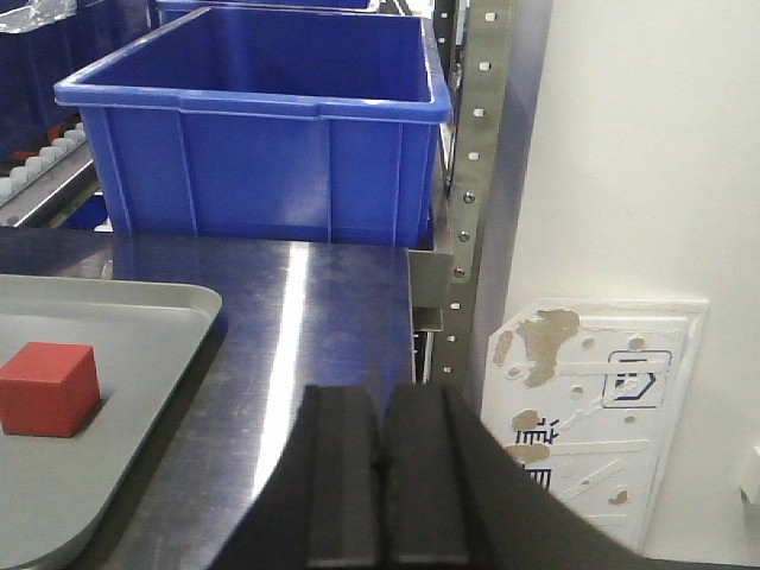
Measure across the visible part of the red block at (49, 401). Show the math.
Real span ≈ 5.0 cm
Edge pixels: (49, 342), (49, 436)
Apparent span = 436 − 342 = 94 px
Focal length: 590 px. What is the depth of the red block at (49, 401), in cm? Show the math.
Distance from the camera = focal length × real span ÷ apparent span = 590 × 5.0 ÷ 94 = 31.4 cm
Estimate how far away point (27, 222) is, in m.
0.620
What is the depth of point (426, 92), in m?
0.598
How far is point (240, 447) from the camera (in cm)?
31.6
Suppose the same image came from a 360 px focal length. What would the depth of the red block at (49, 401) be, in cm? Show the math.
Distance from the camera = focal length × real span ÷ apparent span = 360 × 5.0 ÷ 94 = 19.1 cm
